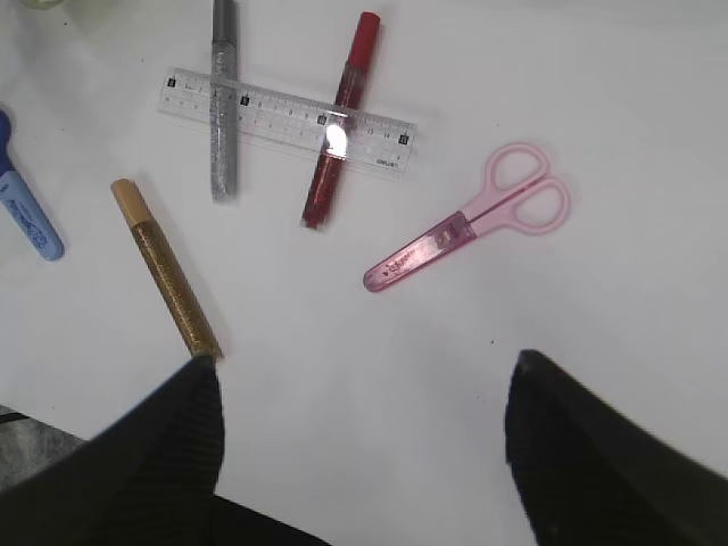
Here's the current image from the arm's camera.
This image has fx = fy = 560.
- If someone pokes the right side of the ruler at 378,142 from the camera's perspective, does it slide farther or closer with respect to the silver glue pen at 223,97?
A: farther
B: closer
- B: closer
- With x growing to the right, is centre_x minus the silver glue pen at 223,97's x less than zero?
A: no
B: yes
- A: no
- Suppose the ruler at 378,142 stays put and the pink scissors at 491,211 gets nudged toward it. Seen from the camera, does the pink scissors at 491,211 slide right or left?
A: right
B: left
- B: left
